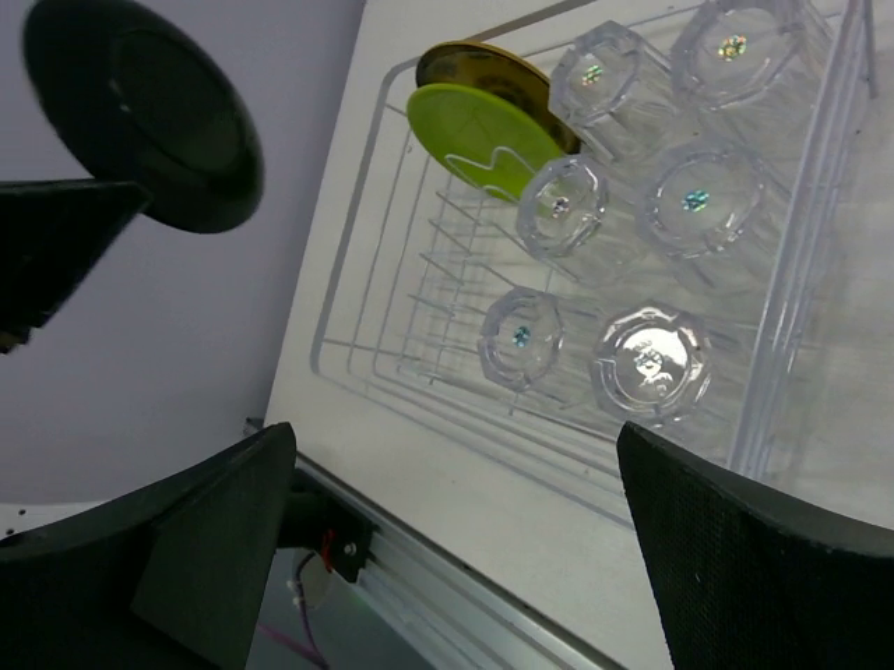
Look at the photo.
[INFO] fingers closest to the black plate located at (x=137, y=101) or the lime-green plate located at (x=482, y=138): The black plate.
